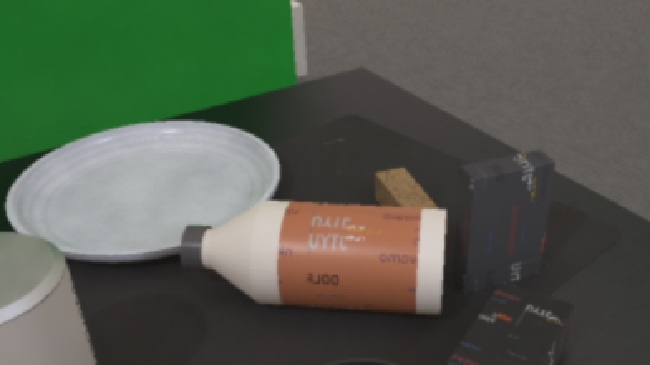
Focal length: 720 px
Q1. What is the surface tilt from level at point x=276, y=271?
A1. 74°.

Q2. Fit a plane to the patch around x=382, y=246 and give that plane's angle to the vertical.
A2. 49°.

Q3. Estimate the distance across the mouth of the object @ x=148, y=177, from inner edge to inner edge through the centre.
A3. 20 cm.

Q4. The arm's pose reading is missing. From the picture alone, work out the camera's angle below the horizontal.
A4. 30°.

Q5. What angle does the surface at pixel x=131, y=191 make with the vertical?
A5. 90°.

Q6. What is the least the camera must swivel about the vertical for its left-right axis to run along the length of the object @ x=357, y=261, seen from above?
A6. 10°.

